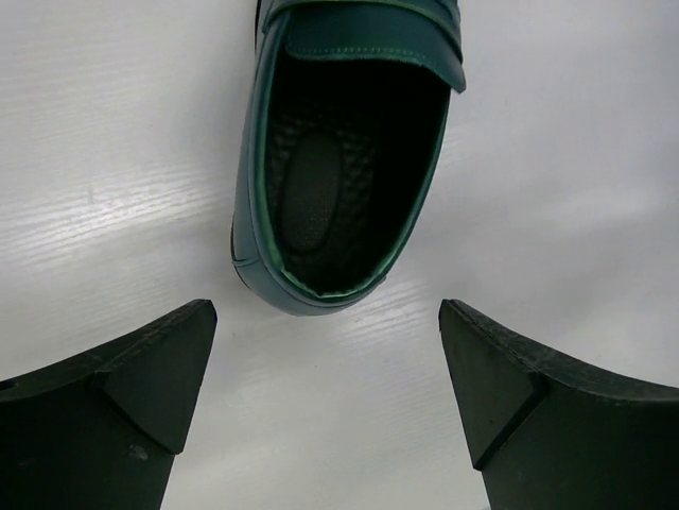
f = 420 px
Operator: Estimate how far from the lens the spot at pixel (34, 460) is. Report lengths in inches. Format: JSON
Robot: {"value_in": 2.5}
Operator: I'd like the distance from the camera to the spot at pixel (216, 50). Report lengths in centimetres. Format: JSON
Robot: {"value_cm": 23.9}
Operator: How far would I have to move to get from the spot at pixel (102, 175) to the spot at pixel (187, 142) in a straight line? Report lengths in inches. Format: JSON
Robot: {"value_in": 2.0}
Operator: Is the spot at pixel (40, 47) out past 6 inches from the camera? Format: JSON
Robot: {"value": true}
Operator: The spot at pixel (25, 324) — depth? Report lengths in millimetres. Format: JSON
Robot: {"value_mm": 225}
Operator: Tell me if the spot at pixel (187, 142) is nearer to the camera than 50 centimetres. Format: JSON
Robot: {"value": true}
